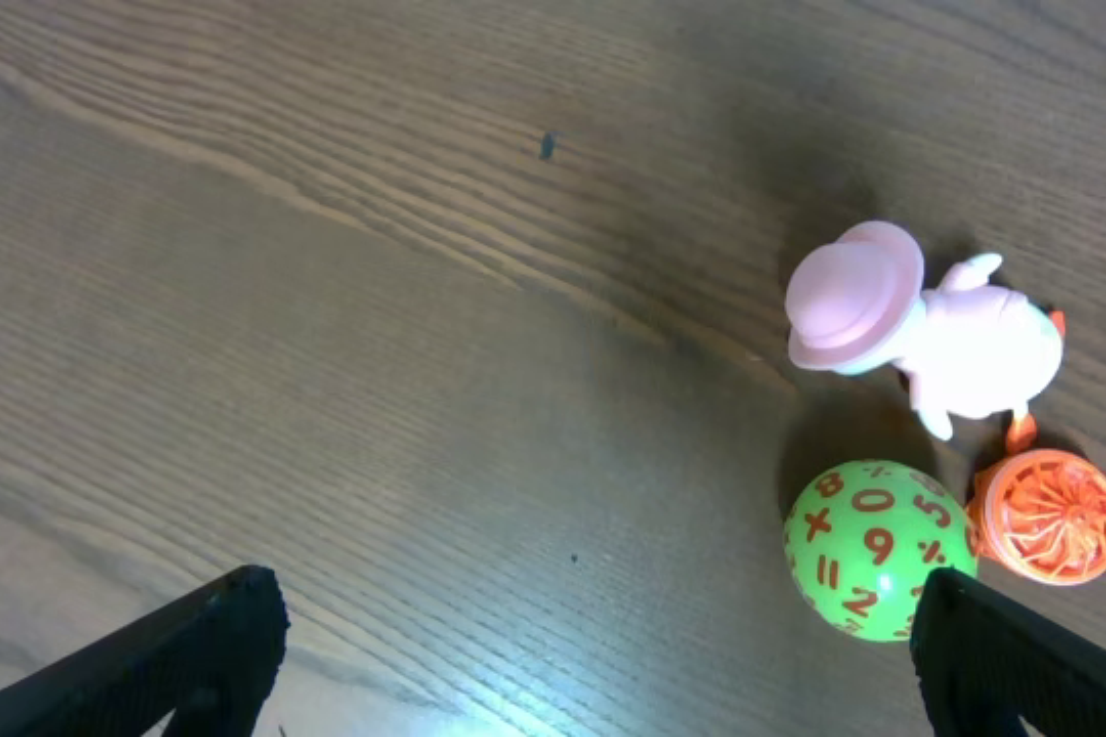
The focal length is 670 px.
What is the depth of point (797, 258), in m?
0.31
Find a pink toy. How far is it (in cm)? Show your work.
Location: (971, 340)
Edges: (792, 276), (1051, 378)
Span in the image = √((1051 - 792)² + (378 - 276)²) = 278 px
Real span ≈ 10.5 cm
Distance = focal length × real span / span in the image = 670 × 10.5 / 278 = 25.3 cm
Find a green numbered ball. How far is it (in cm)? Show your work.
Location: (875, 523)
Edges: (811, 604), (939, 484)
Span in the image = √((939 - 811)² + (604 - 484)²) = 175 px
Real span ≈ 6.3 cm
Distance = focal length × real span / span in the image = 670 × 6.3 / 175 = 24.1 cm
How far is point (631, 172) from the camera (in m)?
0.32
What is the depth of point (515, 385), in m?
0.31
